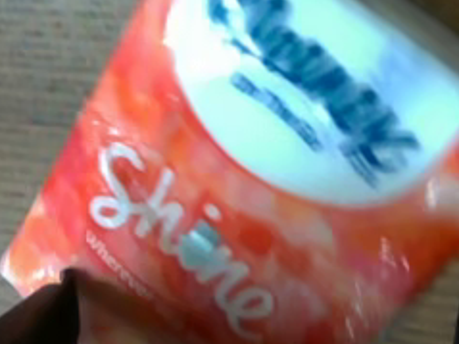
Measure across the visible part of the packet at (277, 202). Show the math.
Physical size ≈ 5.2 cm
Edges: (107, 69), (406, 303)
Apparent size = √((406 − 107)² + (303 − 69)²) = 380 px
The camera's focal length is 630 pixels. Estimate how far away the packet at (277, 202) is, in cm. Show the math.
Distance from the camera = focal length × physical size ÷ apparent size = 630 × 5.2 ÷ 380 = 8.6 cm
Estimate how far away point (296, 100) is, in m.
0.078
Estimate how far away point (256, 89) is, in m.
0.079
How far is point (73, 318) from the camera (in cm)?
9.6
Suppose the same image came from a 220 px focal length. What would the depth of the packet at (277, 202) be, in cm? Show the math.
Distance from the camera = focal length × physical size ÷ apparent size = 220 × 5.2 ÷ 380 = 3.0 cm
